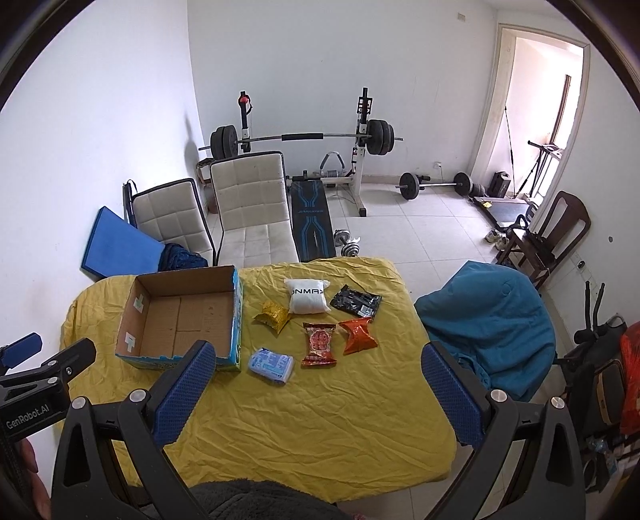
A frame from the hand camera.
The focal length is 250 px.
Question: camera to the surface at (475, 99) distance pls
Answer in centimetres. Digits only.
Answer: 173.4

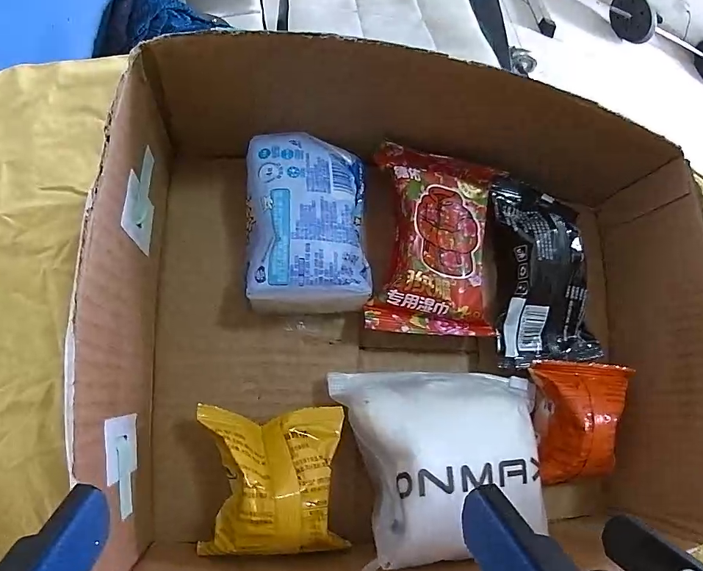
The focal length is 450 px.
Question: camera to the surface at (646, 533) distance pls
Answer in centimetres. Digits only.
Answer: 10.9

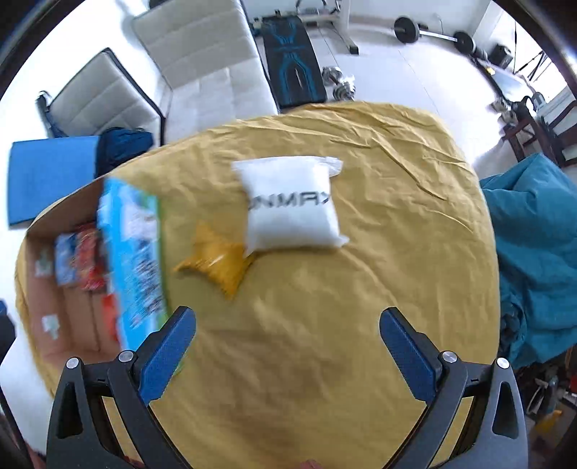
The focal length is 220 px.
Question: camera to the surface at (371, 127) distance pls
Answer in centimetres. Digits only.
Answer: 25.8

